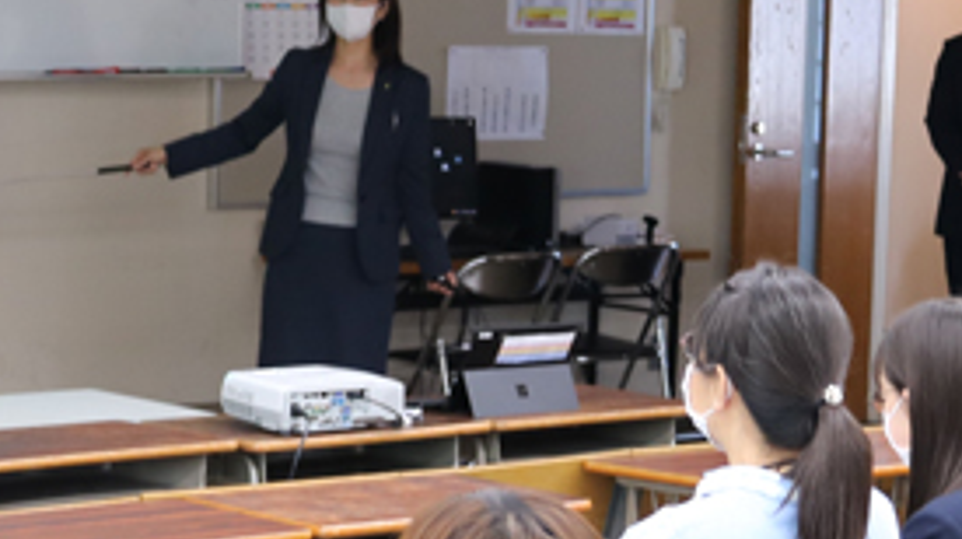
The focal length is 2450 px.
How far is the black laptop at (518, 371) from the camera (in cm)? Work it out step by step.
Endpoints: (446, 389), (573, 381)
Actual span ~ 30.1 cm
Span in pixels = sqrt((573 - 446)**2 + (389 - 381)**2) = 127 px
Depth = focal length * actual span / span in pixels = 2450 * 30.1 / 127 = 580.7 cm
